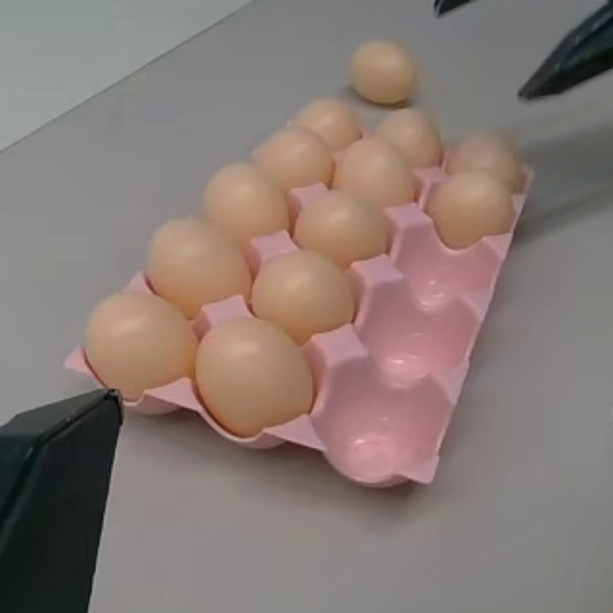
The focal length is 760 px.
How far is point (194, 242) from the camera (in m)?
0.291
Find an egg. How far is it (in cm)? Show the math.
Position in the image: (253, 376)
Edge pixels: (224, 321), (275, 424)
Size in pixels = sqrt((275 - 224)^2 + (424 - 321)^2) = 115 px
Real size ≈ 3.9 cm
Distance from the camera = focal length * real size / size in pixels = 760 * 3.9 / 115 = 25.8 cm
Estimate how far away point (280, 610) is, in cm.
22.6
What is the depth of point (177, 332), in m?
0.263
